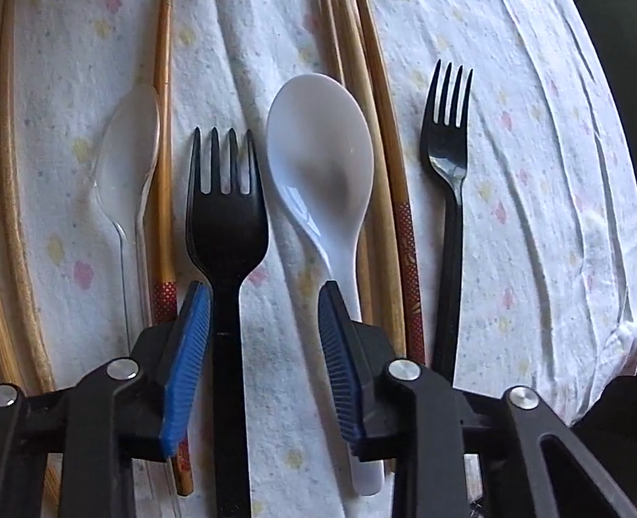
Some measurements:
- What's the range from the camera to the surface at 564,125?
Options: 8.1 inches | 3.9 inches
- 8.1 inches
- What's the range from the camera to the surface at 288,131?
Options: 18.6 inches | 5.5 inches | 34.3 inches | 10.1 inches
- 5.5 inches
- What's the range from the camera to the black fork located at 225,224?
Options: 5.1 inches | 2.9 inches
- 5.1 inches
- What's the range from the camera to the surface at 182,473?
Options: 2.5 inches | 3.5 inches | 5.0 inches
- 5.0 inches
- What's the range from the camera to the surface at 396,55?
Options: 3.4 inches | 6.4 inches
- 6.4 inches
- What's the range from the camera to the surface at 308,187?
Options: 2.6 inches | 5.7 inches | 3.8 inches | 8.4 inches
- 5.7 inches
